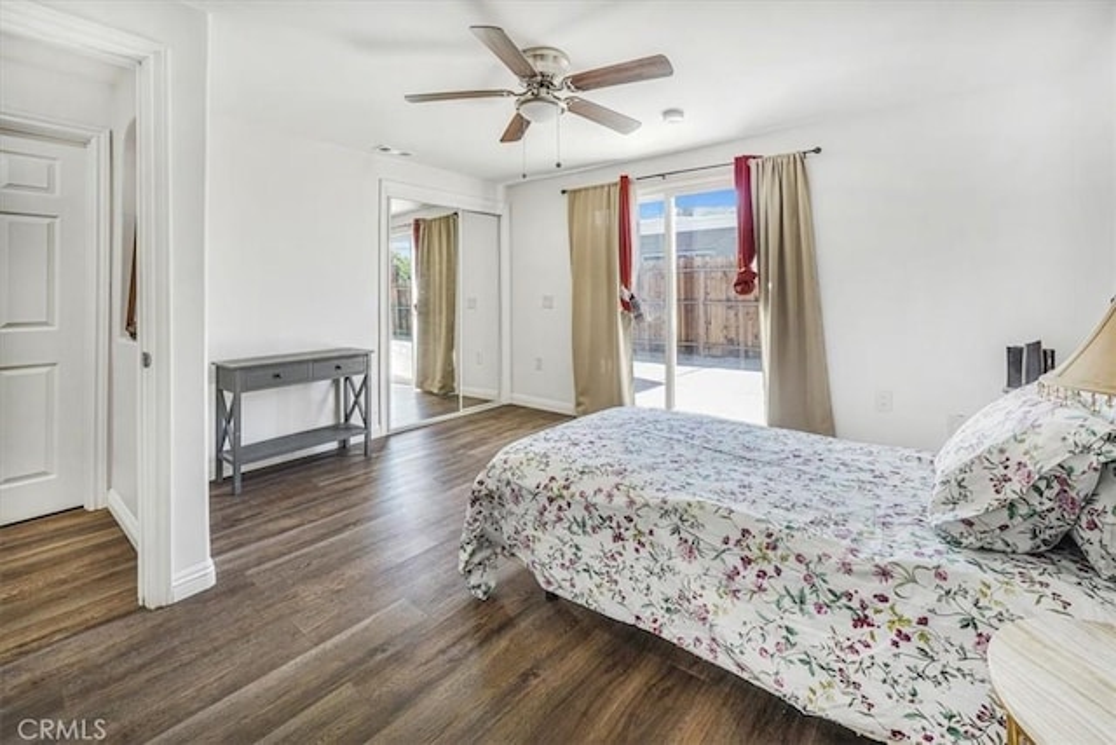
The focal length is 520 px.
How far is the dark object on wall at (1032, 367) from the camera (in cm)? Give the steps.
Opposite edges: (1005, 364), (1056, 364)
True size ≈ 27.3 cm
Size in pixels = 1056 − 1005 = 51 px
Distance = focal length × true size / size in pixels = 520 × 27.3 / 51 = 278.4 cm
